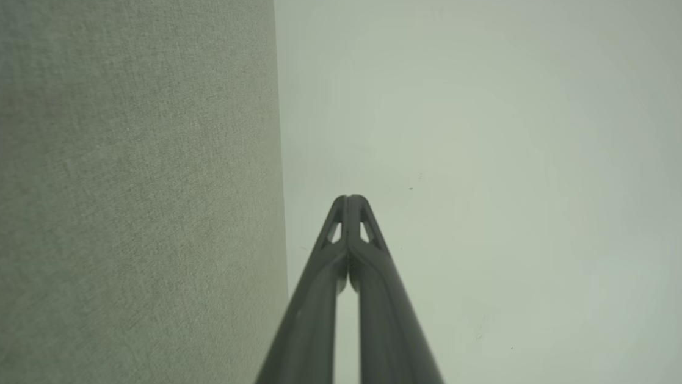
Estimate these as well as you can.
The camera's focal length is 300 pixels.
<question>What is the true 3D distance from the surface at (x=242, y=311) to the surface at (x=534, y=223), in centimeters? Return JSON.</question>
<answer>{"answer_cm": 61.9}</answer>
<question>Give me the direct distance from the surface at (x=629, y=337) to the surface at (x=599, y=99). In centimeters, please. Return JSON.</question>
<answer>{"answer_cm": 63.6}</answer>
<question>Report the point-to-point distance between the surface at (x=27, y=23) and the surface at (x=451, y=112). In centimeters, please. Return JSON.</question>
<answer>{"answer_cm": 57.7}</answer>
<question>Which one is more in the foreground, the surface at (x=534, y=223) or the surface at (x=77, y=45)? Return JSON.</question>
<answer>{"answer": "surface at (x=77, y=45)"}</answer>
